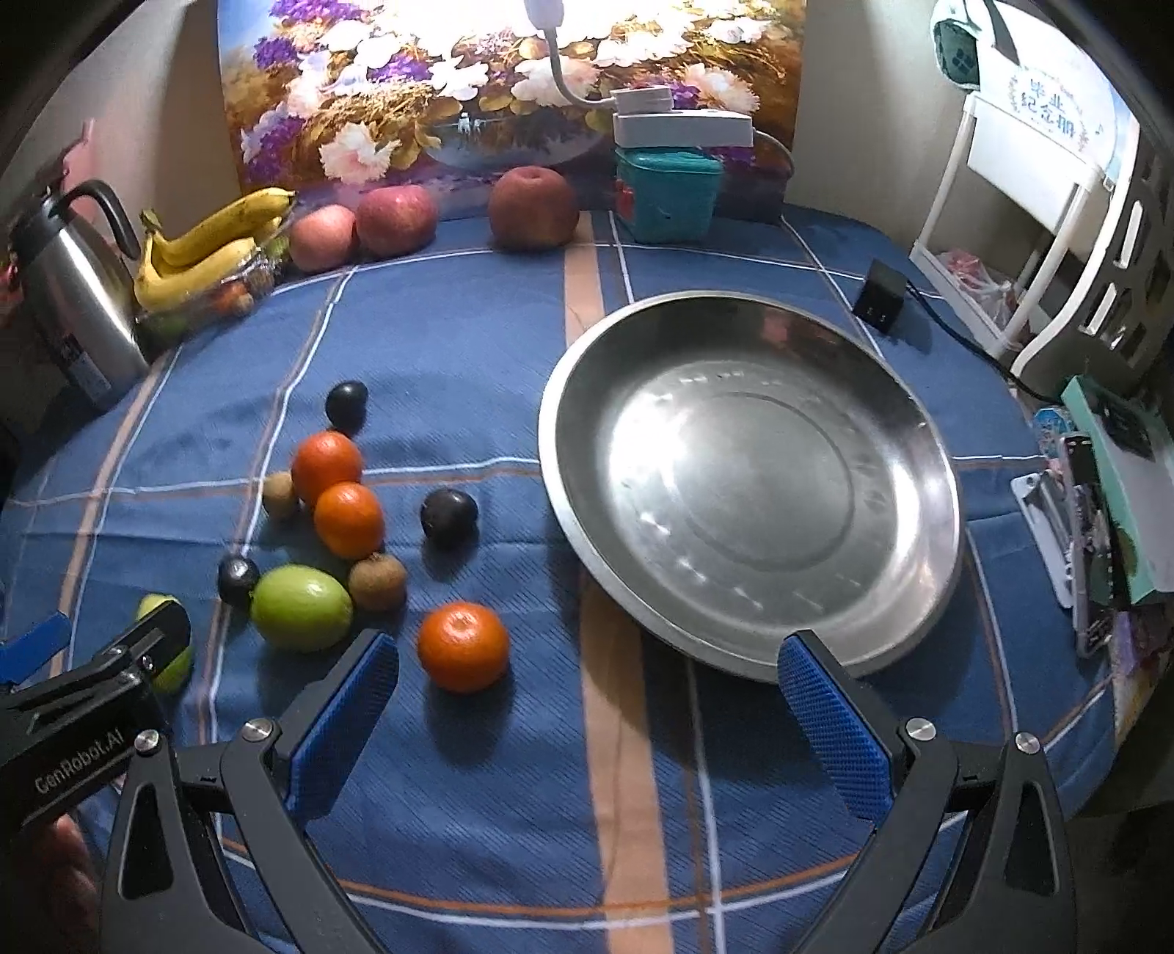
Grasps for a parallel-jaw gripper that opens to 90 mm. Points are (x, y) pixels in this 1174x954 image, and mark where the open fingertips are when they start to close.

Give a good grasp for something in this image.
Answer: [[409, 520], [497, 514]]

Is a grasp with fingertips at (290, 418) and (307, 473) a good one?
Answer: No

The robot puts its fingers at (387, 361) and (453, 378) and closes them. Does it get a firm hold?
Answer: No

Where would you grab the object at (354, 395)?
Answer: [[318, 412], [386, 409]]

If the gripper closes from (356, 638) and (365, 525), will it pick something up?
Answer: No

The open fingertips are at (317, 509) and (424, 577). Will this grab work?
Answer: No

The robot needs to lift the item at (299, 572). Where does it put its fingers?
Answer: [[310, 677], [323, 564]]

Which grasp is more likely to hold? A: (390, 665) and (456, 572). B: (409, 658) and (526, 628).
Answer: B

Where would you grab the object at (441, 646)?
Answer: [[426, 706], [512, 597]]

